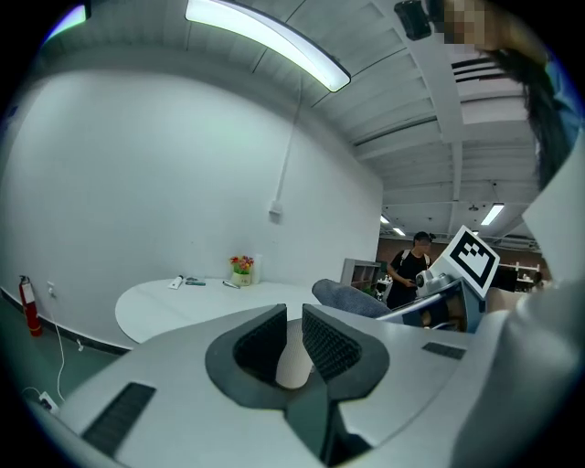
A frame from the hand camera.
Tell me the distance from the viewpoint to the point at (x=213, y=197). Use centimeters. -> 81.8
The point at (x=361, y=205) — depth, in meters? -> 1.778
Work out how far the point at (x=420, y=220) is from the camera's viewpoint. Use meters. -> 3.392
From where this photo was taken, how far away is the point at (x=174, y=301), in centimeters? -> 44.8
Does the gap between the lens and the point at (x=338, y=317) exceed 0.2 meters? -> no
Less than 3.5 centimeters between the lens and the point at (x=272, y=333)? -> no
